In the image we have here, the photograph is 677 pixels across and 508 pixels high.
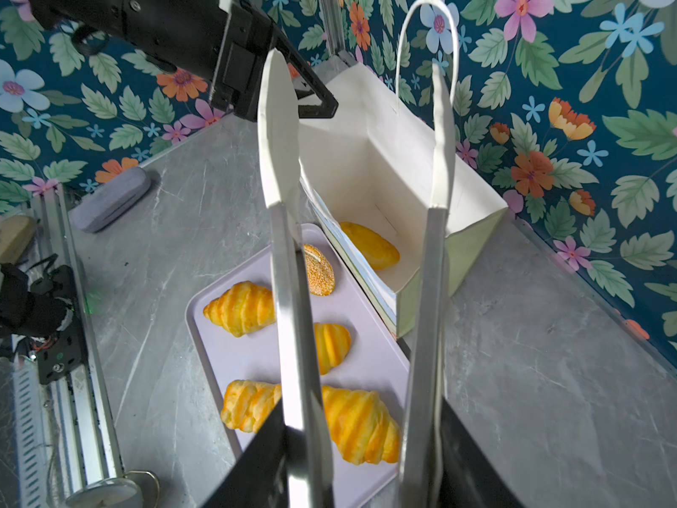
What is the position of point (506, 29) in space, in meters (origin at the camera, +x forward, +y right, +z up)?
(0.349, 0.220, 0.276)

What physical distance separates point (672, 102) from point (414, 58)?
399mm

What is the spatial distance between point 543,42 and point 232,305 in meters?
0.532

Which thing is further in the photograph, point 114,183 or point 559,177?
point 114,183

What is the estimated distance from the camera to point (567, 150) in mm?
359

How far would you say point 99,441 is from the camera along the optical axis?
1.544ft

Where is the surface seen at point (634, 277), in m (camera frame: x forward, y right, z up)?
(0.362, 0.409, -0.030)

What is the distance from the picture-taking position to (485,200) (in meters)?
0.229

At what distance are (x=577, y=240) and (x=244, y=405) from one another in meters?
0.539

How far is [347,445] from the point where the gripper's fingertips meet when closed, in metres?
0.324

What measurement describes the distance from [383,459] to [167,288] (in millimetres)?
451

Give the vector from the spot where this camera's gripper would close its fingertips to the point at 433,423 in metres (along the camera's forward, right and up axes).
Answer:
(-0.025, 0.018, 0.008)

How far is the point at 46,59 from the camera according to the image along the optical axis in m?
0.543

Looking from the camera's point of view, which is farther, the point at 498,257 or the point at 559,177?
the point at 498,257

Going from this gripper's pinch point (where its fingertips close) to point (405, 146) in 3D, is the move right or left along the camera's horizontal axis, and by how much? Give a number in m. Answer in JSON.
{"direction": "right", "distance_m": 0.071}

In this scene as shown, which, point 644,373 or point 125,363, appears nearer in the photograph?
point 644,373

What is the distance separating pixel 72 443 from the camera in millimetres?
471

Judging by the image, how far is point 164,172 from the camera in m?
0.660

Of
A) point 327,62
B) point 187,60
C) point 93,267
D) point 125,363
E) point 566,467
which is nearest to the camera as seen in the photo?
point 187,60

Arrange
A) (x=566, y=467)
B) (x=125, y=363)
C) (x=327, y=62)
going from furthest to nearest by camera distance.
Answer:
(x=327, y=62) > (x=125, y=363) > (x=566, y=467)

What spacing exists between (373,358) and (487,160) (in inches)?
15.04

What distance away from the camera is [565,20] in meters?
0.288

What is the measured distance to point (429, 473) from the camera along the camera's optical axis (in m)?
0.067

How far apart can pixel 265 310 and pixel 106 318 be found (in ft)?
1.028

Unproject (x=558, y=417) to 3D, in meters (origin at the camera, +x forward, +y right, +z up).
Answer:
(0.368, 0.297, -0.206)

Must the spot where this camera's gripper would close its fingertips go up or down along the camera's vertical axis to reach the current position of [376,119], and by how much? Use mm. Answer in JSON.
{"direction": "up", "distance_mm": 196}

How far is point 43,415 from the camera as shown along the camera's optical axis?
0.492 metres
